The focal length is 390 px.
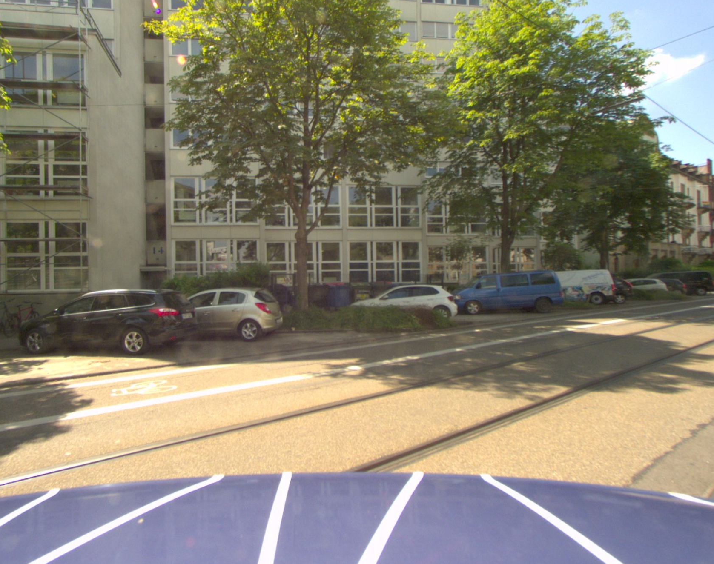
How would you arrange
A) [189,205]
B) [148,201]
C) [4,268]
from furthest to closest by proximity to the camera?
[189,205], [148,201], [4,268]

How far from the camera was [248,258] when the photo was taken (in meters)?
27.6

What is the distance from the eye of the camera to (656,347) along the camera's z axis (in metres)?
10.4

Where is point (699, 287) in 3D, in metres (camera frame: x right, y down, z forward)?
(26.83, 0.44, 36.84)

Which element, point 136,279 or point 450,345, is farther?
point 136,279

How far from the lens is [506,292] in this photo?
62.2ft

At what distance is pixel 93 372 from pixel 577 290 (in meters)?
23.2

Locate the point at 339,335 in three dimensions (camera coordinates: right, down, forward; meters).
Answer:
(-0.63, 1.62, 11.86)

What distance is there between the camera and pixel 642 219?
28801 mm

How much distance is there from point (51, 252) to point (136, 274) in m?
5.78

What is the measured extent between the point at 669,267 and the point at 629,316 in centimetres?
3161

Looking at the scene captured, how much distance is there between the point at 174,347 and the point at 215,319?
49.1 inches

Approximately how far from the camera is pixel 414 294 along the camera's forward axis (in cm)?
1487

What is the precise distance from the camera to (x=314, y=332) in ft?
39.8

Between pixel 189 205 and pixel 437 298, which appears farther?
pixel 189 205

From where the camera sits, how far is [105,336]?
7.84 m

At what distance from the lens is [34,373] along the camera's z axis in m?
6.60

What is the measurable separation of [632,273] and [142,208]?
154ft

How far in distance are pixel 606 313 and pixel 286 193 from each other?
54.5 feet

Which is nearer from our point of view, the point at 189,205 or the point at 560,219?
the point at 189,205

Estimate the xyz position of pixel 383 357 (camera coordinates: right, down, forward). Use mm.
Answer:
(487, 1662, 8757)

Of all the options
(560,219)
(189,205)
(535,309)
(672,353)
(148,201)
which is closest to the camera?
(672,353)

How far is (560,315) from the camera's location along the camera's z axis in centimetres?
1895
